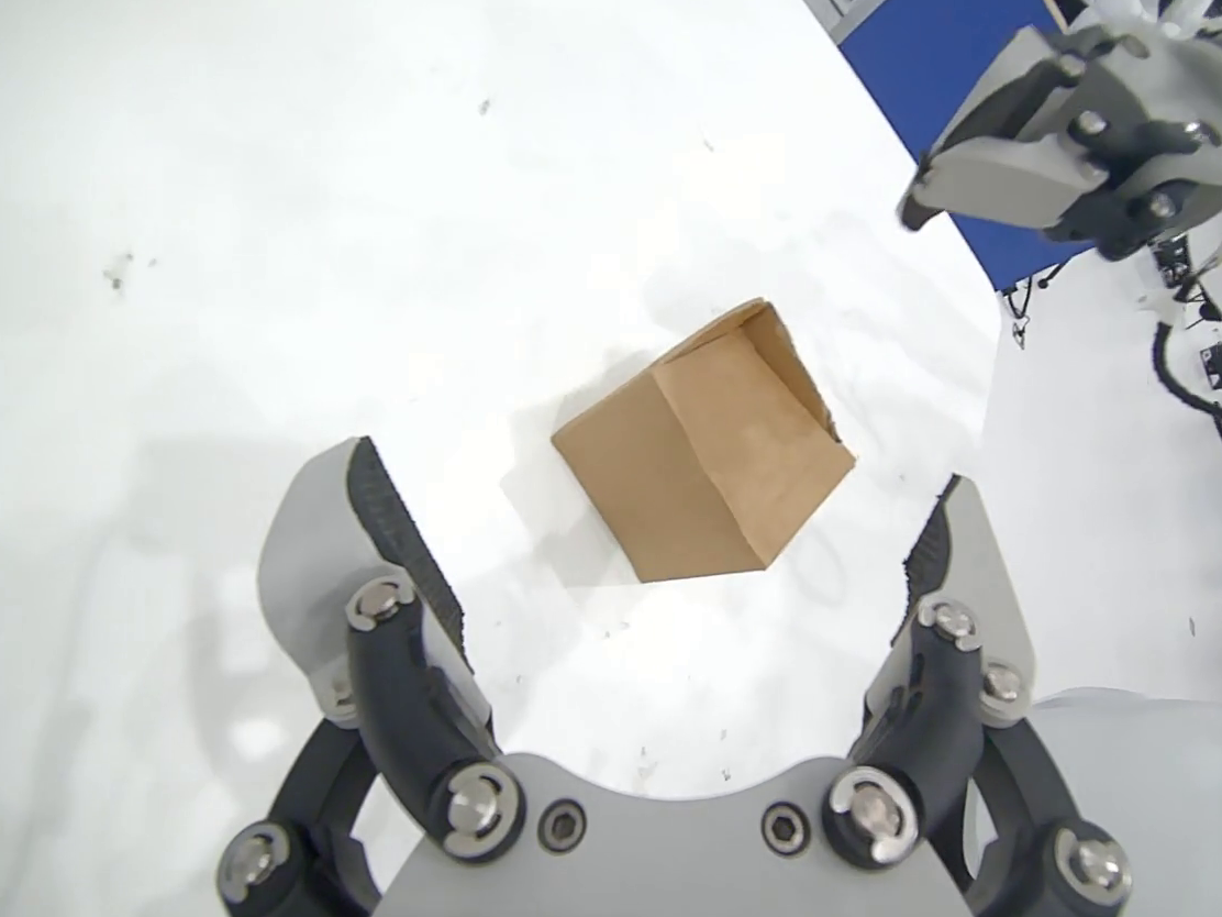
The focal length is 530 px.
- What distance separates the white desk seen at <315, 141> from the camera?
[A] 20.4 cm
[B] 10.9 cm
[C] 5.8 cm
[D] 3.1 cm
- A
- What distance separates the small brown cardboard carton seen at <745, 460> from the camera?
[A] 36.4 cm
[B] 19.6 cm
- B
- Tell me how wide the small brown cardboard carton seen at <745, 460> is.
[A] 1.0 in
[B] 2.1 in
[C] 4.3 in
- C
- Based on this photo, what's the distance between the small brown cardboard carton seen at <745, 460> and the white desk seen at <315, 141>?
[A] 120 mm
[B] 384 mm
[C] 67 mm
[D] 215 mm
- D
